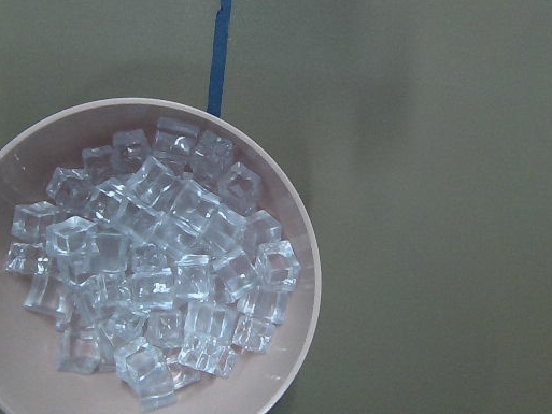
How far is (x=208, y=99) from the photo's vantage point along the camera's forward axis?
1.161ft

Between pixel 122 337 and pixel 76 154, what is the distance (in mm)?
119

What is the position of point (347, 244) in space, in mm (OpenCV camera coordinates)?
(52, 28, 371)

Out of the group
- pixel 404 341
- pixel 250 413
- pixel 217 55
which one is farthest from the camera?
pixel 404 341

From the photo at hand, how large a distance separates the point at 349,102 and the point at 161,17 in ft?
0.483

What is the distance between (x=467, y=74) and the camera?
36.5cm

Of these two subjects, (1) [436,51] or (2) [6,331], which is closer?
(2) [6,331]

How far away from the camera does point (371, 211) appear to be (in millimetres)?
370

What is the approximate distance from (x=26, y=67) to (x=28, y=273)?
14.7 cm

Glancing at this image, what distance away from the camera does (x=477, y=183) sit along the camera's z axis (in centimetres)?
37.3

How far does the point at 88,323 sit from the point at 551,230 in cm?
33.7

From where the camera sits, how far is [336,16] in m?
0.354

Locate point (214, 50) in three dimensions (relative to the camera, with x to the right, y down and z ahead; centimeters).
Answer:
(-4.4, -11.3, 35.1)

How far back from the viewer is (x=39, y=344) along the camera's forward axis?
315 millimetres

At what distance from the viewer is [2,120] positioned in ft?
1.135

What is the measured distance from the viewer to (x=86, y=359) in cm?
32.2

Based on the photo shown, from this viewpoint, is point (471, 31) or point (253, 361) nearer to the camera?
point (253, 361)

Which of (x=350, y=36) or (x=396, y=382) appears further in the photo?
(x=396, y=382)

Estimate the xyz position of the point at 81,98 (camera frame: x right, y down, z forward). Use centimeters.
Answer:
(-13.9, -7.8, 34.8)

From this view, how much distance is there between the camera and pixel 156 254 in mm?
307

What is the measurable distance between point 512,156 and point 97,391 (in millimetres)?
332

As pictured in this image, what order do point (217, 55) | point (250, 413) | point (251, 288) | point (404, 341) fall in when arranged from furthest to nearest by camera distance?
point (404, 341), point (217, 55), point (251, 288), point (250, 413)

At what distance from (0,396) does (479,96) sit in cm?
36.5
